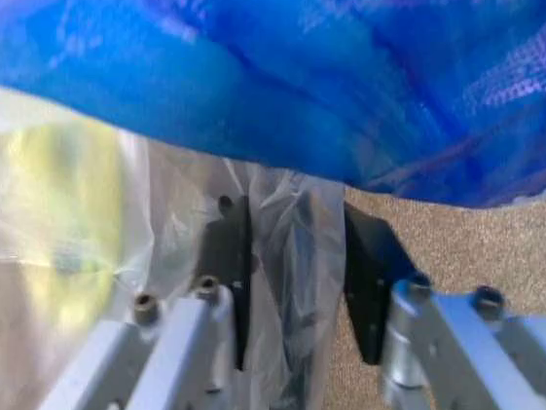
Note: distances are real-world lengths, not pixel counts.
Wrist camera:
| line length the point at [445, 218] to the point at [347, 398] | 0.166m |
| the point at [521, 259] camera distance | 0.306m |
| the point at [418, 215] z distance from camera | 0.331m |
| depth at the point at [534, 283] | 0.299m |
| Euclidean distance the point at [453, 255] to the point at [534, 283] | 0.068m |
| straight-line distance the point at [521, 259] to the point at [462, 251] | 0.049m |
| depth to the point at [462, 251] | 0.317m |
